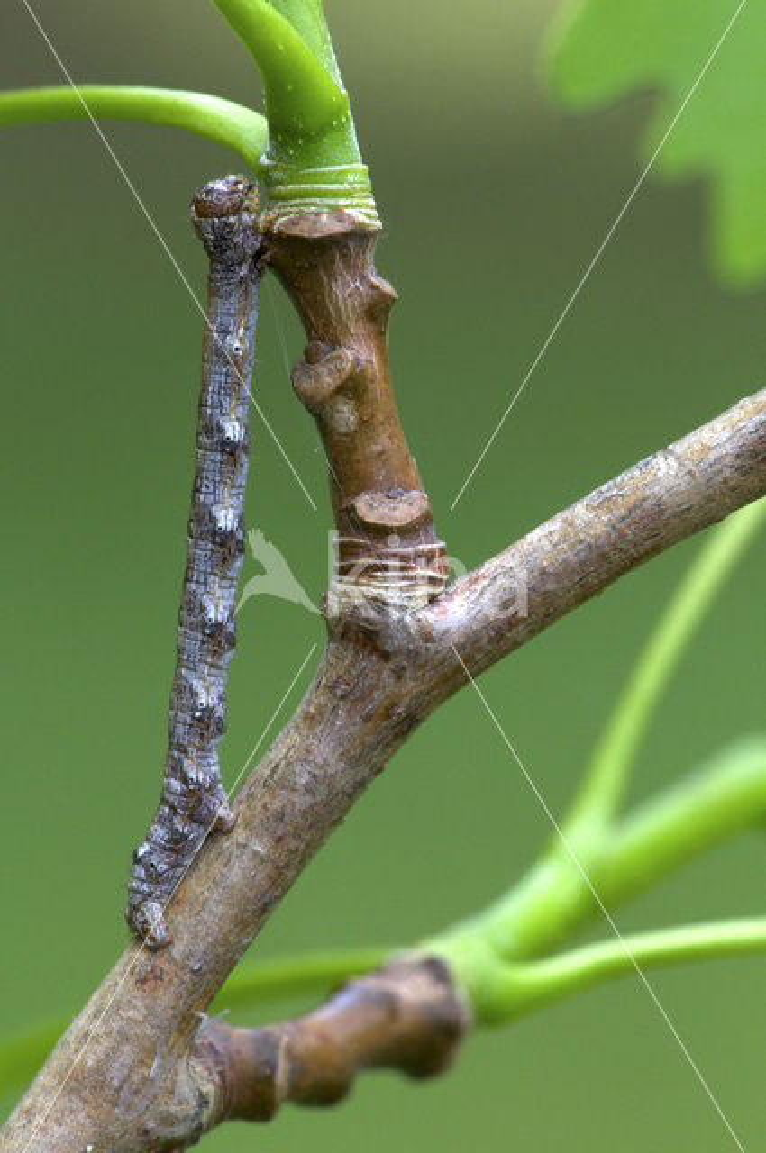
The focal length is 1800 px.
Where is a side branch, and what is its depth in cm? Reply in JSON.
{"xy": [334, 1042], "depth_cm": 6.7}
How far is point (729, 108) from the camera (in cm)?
7.7
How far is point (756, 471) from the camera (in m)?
0.051
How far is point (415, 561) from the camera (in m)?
0.053
